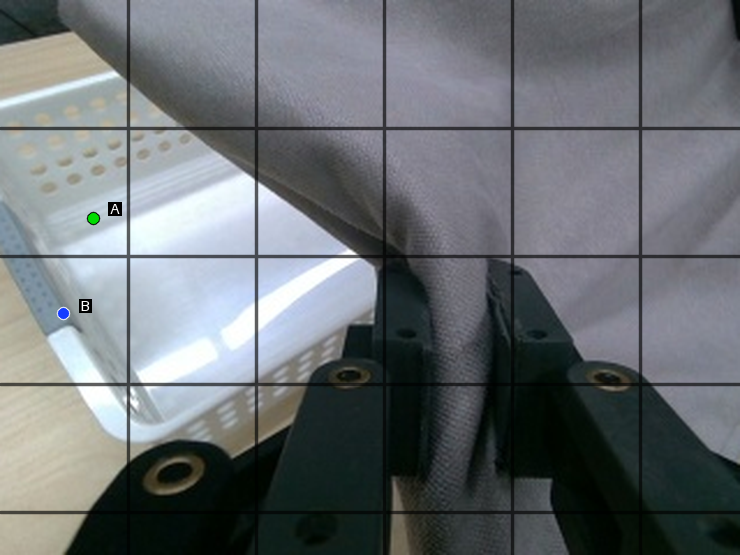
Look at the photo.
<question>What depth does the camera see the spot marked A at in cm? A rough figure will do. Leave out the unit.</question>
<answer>34</answer>
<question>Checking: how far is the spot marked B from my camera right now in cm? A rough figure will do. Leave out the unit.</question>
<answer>22</answer>
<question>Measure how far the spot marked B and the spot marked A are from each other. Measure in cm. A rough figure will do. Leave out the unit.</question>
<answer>14</answer>
